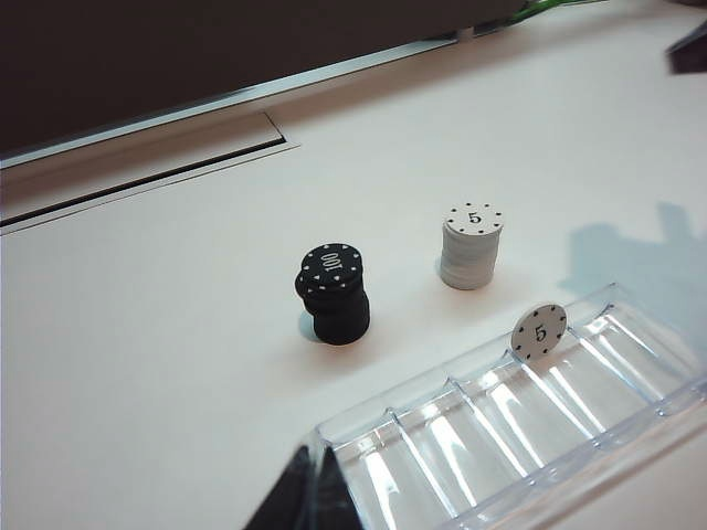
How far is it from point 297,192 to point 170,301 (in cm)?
16.0

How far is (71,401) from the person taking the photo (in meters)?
0.31

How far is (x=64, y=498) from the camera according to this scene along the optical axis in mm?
266

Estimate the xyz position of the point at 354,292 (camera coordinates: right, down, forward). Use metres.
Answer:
(-0.005, 0.015, 0.301)

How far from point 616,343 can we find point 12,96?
0.61 m

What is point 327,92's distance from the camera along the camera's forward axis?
0.64 meters

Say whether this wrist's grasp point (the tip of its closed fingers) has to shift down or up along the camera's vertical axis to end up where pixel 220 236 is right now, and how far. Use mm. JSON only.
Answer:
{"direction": "up", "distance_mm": 63}

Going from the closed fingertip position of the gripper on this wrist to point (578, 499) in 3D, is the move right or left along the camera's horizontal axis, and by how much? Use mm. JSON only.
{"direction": "right", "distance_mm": 111}

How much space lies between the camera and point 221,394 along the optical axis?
12.07 inches

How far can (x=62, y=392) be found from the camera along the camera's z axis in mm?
320

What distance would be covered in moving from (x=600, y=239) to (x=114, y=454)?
35.6cm

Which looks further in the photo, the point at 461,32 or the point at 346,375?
the point at 461,32

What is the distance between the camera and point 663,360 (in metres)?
0.29

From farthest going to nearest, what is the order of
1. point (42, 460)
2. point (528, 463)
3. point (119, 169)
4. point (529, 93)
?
point (529, 93)
point (119, 169)
point (42, 460)
point (528, 463)

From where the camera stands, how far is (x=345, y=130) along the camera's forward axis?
559mm

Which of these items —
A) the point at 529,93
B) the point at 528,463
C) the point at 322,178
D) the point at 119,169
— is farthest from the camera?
the point at 529,93

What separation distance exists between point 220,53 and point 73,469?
0.47 m

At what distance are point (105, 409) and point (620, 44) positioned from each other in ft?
2.36

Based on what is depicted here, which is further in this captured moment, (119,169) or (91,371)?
(119,169)

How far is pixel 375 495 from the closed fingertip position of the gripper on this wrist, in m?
0.17

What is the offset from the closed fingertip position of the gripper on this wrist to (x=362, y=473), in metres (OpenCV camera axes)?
(0.009, 0.068, 0.164)

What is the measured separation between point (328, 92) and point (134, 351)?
0.43 m

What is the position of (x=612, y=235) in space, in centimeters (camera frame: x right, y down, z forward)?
(18.8, -2.3, 38.0)

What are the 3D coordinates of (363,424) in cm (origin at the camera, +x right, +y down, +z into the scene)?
(0.1, 8.8, 28.0)

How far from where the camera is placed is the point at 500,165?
0.47 m

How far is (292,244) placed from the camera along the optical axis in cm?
41.4

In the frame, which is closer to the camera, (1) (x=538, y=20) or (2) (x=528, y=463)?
(2) (x=528, y=463)
